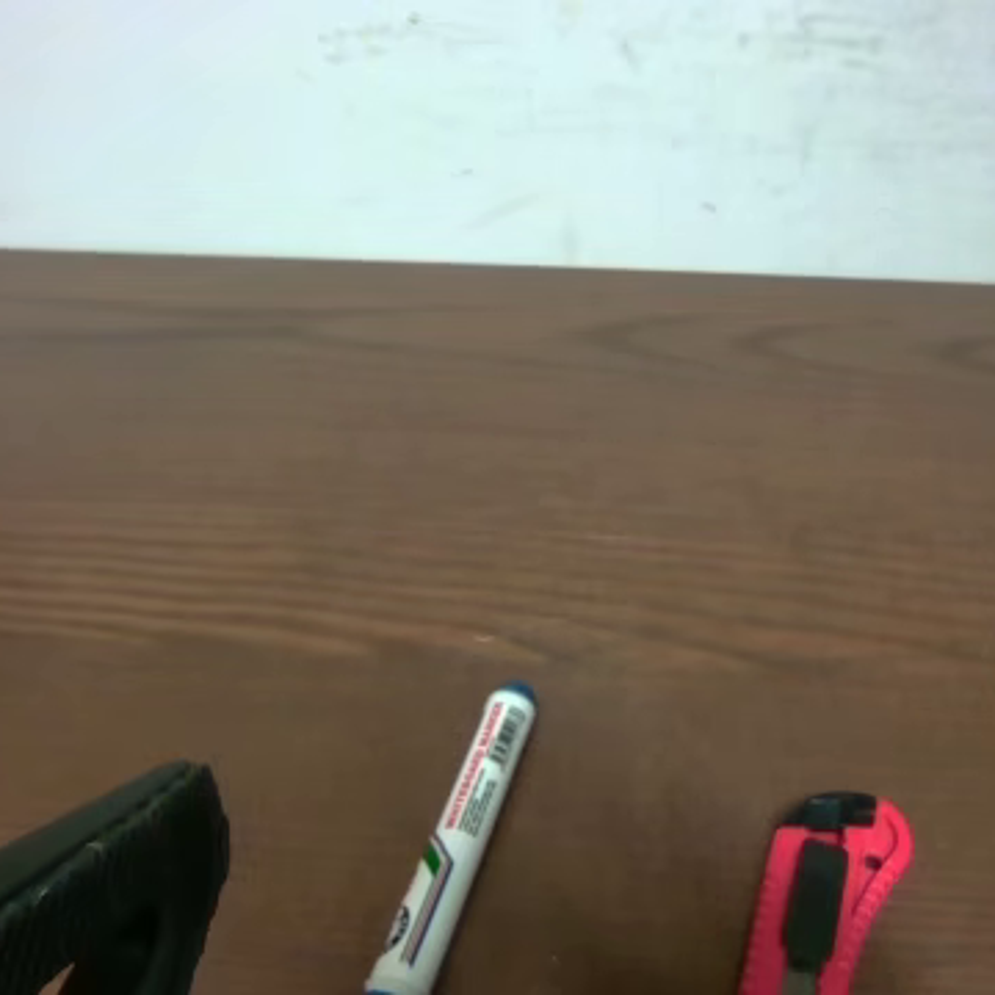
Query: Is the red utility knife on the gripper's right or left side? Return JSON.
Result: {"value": "right"}
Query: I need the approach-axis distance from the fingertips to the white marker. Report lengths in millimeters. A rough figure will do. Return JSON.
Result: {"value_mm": 79}
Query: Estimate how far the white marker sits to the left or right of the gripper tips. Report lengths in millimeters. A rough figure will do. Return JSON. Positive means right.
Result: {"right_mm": -53}
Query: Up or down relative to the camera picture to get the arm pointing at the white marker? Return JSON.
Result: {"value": "down"}
